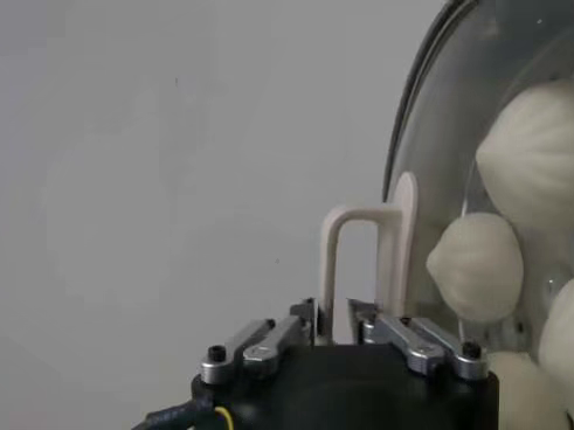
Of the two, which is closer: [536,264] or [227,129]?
[536,264]

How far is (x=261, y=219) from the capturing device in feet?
1.68

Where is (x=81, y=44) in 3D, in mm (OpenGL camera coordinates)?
(-256, 212, -495)

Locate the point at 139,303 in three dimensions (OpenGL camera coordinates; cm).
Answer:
(-19.9, -12.0, -53.3)

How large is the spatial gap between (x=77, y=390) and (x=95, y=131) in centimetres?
36.0

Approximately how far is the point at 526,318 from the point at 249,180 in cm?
35.5

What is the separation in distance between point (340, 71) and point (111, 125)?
0.30 metres

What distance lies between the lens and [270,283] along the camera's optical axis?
52.0 centimetres

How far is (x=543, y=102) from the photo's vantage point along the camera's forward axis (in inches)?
6.93

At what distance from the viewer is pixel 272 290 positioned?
0.52 meters

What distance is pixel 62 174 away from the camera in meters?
0.52

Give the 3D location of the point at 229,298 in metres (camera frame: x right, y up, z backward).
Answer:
(-0.077, -0.113, -0.525)

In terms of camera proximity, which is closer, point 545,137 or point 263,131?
point 545,137

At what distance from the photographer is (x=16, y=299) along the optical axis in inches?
21.39

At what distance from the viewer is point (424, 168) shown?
0.29 meters

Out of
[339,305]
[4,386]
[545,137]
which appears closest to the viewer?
[545,137]

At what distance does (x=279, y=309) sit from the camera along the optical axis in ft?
1.72

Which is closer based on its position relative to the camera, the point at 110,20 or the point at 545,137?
the point at 545,137

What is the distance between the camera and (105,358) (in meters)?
0.55

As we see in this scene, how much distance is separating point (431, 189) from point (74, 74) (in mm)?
461

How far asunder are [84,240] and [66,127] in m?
0.15

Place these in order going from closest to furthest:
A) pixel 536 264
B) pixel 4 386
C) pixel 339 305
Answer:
pixel 536 264 < pixel 339 305 < pixel 4 386

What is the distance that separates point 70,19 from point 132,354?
0.44 metres
